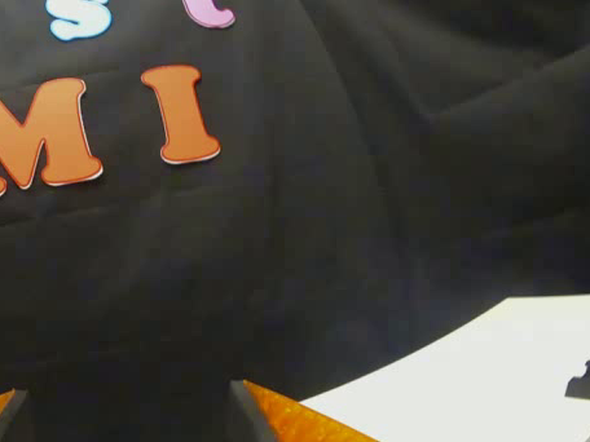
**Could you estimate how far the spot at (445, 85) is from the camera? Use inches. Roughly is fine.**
44 inches

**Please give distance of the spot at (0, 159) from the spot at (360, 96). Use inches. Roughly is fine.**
44 inches

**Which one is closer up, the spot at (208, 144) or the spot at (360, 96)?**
the spot at (208, 144)

